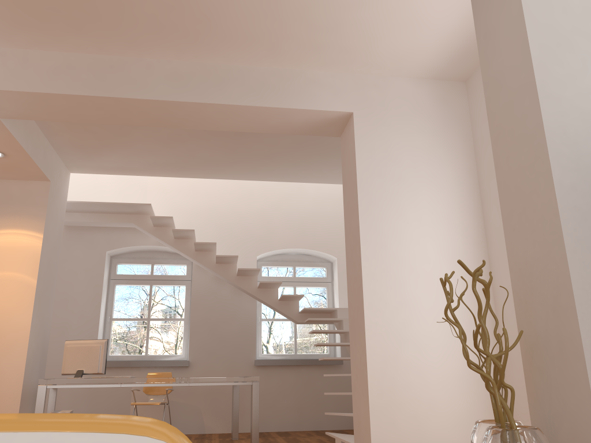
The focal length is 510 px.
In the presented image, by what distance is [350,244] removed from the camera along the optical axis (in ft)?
14.9

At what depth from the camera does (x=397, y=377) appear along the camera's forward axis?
13.0ft

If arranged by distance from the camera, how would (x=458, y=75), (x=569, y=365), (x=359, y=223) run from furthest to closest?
1. (x=458, y=75)
2. (x=359, y=223)
3. (x=569, y=365)

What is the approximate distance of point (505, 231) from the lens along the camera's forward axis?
2.08 m

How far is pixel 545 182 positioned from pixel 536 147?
0.14 m

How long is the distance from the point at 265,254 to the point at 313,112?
401 centimetres

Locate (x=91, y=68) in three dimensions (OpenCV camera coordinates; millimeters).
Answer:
(-1732, -1301, 4345)

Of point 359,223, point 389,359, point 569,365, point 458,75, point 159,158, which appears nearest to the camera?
point 569,365

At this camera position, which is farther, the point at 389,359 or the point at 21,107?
the point at 21,107

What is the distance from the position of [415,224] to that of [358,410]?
1.61m

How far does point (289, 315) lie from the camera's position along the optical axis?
23.8 ft

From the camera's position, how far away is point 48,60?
4.31 meters

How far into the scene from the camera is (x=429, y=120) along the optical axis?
469 centimetres

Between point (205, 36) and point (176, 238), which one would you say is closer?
point (205, 36)

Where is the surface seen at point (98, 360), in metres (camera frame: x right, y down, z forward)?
(-2.14, 1.51, 5.55)

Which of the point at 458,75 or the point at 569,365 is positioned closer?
the point at 569,365

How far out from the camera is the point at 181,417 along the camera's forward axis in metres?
7.26

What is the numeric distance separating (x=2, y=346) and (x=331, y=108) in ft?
14.0

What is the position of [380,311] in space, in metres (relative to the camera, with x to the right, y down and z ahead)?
(0.68, 0.72, 4.09)

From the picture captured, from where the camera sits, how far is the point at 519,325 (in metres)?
1.97

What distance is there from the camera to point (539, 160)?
1877mm

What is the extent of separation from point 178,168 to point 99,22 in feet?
9.43

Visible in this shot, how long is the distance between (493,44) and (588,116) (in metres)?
0.55
